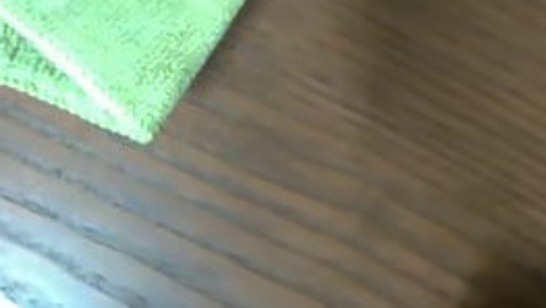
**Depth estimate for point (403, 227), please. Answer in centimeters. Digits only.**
23.9

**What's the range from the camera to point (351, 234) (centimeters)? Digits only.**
23.8

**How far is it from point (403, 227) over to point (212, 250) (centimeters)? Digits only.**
6.7

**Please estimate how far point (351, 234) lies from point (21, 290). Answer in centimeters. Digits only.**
10.8

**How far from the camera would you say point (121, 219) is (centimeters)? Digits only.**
23.2

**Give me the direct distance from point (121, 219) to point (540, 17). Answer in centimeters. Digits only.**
16.3

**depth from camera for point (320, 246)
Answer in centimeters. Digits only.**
23.8

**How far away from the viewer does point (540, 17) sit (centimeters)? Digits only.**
23.5

